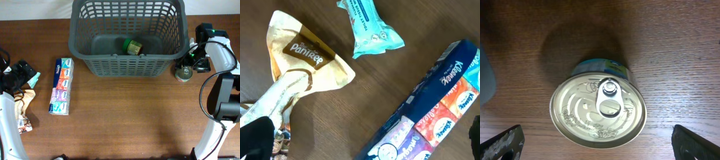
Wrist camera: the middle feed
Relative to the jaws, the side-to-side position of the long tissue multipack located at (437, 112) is 85 mm right.
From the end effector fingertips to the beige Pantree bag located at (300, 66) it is 202 mm.
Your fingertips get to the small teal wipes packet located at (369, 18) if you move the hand 16 mm left, 5 mm up and 209 mm forward.
